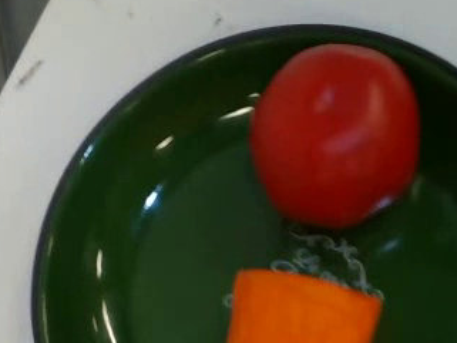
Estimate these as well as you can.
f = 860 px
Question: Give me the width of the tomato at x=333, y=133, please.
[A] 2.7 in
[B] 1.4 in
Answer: [A]

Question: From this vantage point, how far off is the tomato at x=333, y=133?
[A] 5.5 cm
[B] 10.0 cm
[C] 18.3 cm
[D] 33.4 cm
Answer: [D]

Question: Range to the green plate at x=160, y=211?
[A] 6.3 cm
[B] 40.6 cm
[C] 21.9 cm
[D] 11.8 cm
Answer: [B]

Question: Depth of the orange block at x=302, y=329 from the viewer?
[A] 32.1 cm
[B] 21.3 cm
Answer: [A]

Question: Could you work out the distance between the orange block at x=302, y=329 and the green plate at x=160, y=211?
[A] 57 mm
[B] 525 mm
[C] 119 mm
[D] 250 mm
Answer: [C]

